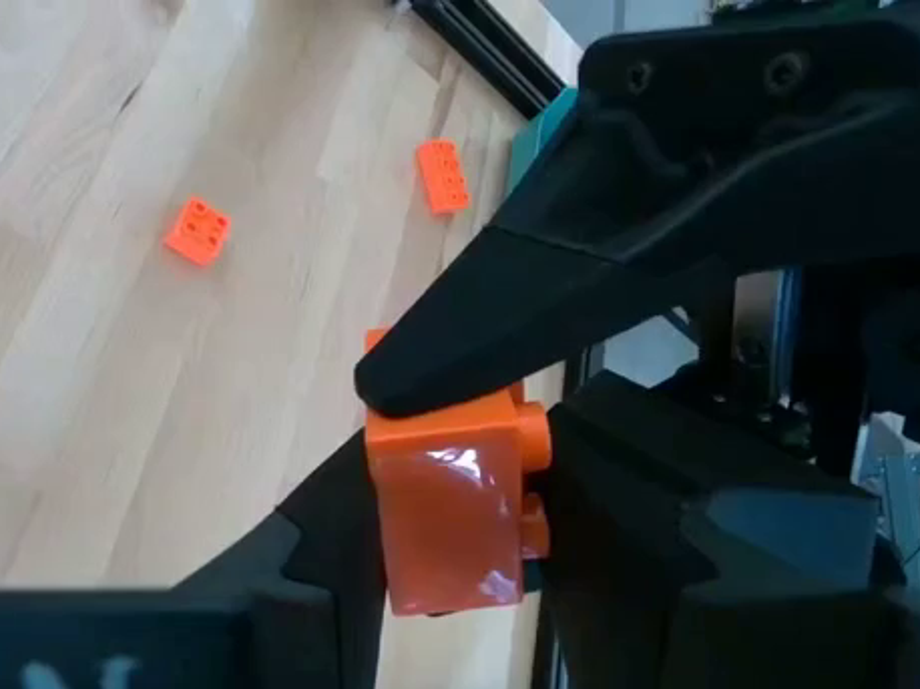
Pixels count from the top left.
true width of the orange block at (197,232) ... 3.3 cm
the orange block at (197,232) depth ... 42.9 cm
